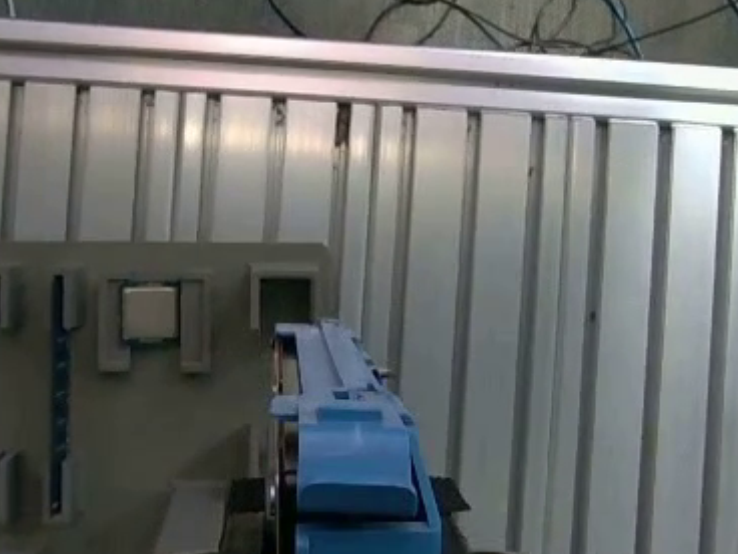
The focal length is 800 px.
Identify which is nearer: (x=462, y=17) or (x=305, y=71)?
(x=305, y=71)

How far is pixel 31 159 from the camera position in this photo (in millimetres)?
460

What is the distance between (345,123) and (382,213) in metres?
0.06

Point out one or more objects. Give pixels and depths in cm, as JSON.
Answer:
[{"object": "slatted worktop", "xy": [652, 320], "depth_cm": 51.3}]

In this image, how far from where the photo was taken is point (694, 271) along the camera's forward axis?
0.51 meters

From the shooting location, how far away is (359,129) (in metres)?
0.48

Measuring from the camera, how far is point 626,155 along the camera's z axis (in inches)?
19.86

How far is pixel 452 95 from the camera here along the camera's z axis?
1.602 ft

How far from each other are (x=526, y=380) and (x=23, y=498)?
0.31m

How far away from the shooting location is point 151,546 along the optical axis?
472mm

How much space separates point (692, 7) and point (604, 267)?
1073 millimetres

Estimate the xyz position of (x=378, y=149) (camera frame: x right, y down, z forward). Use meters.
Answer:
(0.005, -0.078, 0.486)

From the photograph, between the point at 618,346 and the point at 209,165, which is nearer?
the point at 209,165

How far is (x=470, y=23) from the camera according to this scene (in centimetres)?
133.8

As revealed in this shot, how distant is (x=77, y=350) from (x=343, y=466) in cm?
37.6

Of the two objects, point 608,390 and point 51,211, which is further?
point 608,390

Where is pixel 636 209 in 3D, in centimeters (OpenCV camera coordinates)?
(16.4, -4.2, 50.8)

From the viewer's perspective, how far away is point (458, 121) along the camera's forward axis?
491mm
